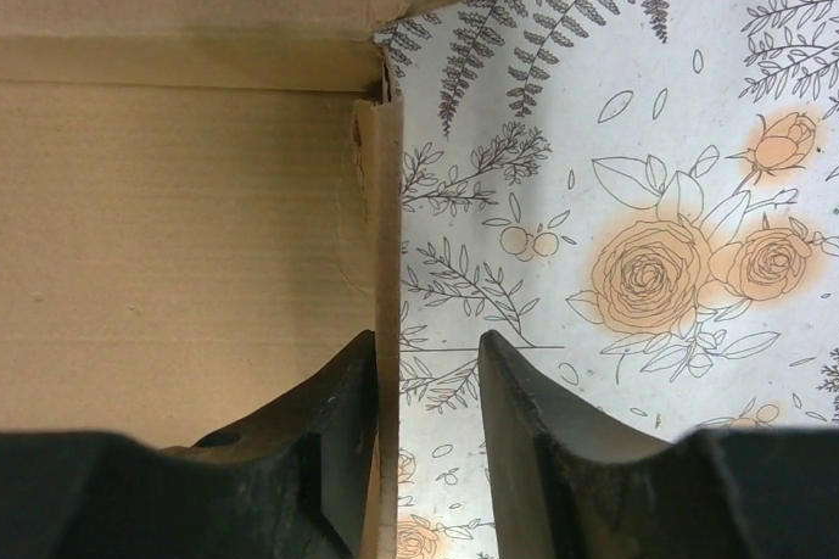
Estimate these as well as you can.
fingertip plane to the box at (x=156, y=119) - 5.0 cm
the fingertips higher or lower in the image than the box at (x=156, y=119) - Lower
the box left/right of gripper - Left
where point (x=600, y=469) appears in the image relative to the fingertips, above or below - Below
